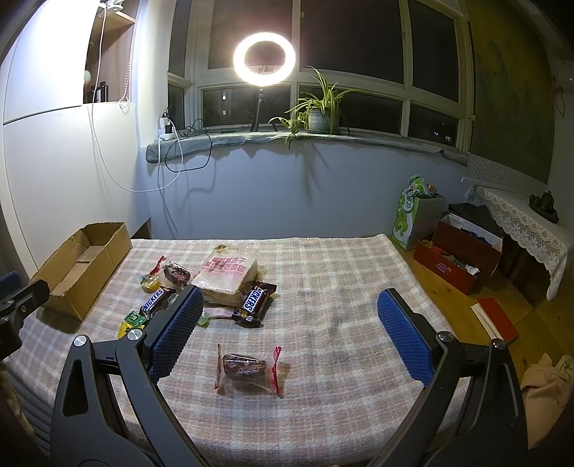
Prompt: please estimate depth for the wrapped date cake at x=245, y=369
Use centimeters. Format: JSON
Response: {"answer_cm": 19}

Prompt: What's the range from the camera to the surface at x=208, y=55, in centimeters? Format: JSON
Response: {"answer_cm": 113}

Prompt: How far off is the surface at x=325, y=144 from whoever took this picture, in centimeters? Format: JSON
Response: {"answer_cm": 79}

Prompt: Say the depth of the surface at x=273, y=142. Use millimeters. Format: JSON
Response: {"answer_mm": 775}

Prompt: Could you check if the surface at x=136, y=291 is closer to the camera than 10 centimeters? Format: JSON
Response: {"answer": false}

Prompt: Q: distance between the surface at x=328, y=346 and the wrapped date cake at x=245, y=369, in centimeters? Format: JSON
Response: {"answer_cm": 11}

